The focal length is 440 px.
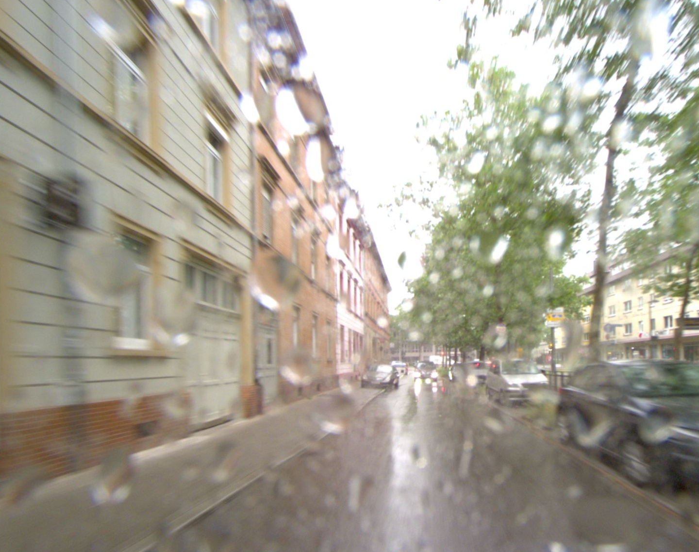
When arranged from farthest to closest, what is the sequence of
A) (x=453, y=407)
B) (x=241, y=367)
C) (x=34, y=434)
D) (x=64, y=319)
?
1. (x=453, y=407)
2. (x=241, y=367)
3. (x=64, y=319)
4. (x=34, y=434)

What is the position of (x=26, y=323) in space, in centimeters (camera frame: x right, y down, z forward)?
(-354, 61, 566)

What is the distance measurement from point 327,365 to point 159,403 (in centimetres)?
1356

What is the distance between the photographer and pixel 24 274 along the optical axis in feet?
18.9

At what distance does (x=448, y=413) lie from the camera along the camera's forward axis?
1297 cm

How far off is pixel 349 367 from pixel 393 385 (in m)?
3.44

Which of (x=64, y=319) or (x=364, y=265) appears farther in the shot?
(x=364, y=265)

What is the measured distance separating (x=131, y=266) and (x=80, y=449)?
10.4ft

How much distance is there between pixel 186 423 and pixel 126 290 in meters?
2.52

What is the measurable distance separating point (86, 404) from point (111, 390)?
1.71ft

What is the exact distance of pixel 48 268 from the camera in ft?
20.0

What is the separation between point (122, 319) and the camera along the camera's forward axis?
753 centimetres

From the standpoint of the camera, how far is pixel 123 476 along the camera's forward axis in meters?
6.21

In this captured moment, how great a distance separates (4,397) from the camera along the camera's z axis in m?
5.22

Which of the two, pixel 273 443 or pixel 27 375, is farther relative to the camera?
pixel 273 443

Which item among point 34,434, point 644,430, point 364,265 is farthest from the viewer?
point 364,265

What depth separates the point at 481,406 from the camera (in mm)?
14672

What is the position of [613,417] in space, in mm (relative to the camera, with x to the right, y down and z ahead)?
(3270, 1706, 4805)

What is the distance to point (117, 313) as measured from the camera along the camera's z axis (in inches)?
295

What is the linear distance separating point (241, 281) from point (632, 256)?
17595 millimetres

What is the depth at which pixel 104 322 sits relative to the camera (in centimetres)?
683

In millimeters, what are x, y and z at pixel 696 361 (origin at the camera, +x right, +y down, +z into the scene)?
(33424, 7773, 36940)

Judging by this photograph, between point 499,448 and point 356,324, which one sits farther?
point 356,324
